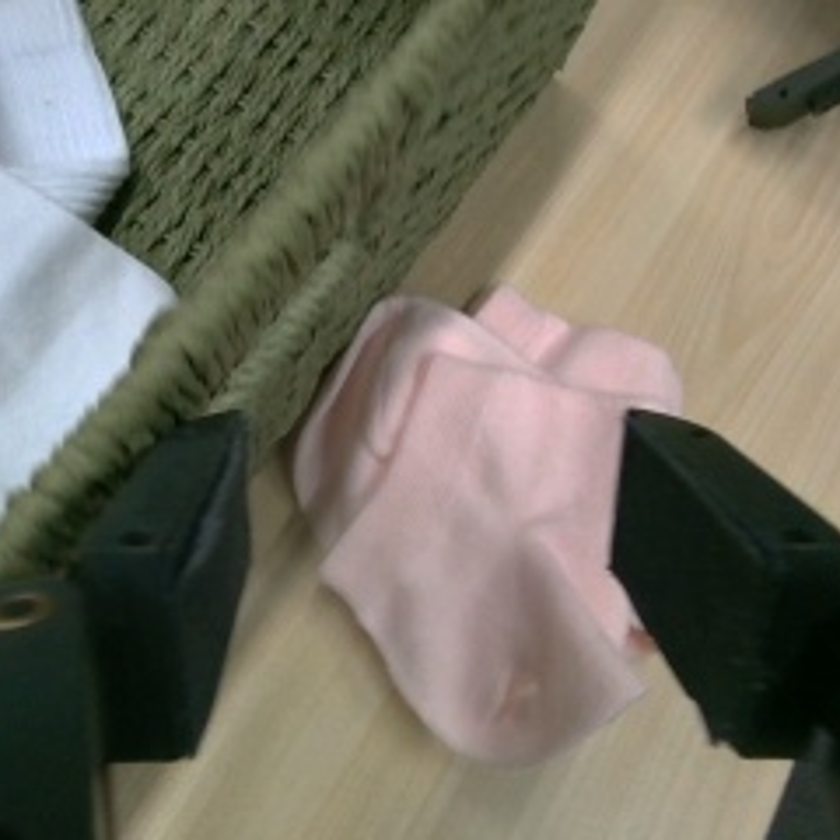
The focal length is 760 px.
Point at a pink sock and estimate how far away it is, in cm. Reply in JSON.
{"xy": [477, 526], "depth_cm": 18.5}
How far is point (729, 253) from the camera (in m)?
0.261
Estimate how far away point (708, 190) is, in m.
0.267
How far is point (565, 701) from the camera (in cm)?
17.2
